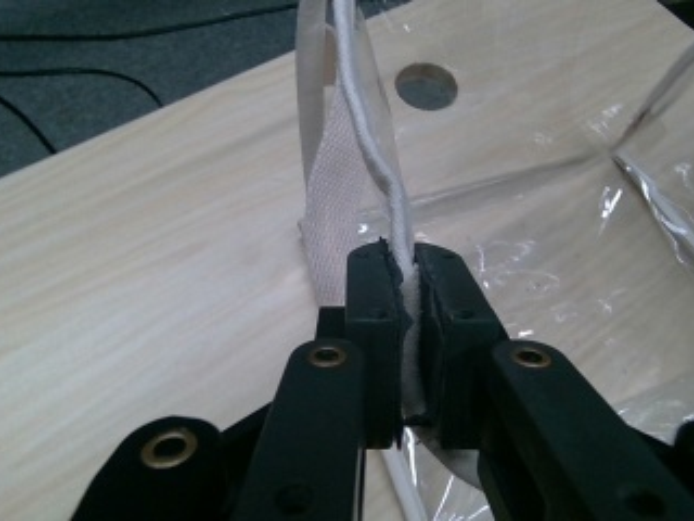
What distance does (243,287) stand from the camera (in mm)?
294

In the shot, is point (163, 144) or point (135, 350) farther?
point (163, 144)

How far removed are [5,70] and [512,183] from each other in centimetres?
133.9

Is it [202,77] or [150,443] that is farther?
[202,77]

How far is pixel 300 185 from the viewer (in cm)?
32.6

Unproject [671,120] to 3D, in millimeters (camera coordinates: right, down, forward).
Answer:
(258, -111, 364)

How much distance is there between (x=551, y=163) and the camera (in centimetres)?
34.3

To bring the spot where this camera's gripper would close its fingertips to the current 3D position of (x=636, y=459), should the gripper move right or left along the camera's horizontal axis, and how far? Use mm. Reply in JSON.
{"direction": "right", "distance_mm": 20}

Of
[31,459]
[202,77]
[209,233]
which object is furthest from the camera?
[202,77]

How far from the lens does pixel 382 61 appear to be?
378mm

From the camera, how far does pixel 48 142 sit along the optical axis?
1.093 metres

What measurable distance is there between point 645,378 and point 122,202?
35.1 cm

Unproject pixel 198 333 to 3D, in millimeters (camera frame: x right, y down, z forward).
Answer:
(-88, 43, 282)

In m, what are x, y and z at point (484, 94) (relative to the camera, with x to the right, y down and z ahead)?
(0.109, -0.131, 0.367)

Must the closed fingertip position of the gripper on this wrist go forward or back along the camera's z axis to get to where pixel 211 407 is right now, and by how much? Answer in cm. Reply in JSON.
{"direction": "forward", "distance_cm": 15.2}

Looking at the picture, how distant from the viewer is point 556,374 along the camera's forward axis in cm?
6.8

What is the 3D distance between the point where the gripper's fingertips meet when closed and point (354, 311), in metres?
0.034

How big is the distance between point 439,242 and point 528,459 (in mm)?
260

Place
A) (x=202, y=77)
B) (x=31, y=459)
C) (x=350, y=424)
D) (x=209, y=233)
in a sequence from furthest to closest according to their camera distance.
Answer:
1. (x=202, y=77)
2. (x=209, y=233)
3. (x=31, y=459)
4. (x=350, y=424)

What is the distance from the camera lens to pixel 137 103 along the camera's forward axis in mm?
1150

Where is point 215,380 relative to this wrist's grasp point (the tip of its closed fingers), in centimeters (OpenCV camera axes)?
(-8.8, 6.1, 15.8)

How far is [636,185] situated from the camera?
338 mm

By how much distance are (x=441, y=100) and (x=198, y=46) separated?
1.074 meters

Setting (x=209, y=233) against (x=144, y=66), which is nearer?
(x=209, y=233)

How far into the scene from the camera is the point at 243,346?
280mm

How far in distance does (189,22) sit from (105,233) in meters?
1.173

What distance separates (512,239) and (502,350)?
259mm
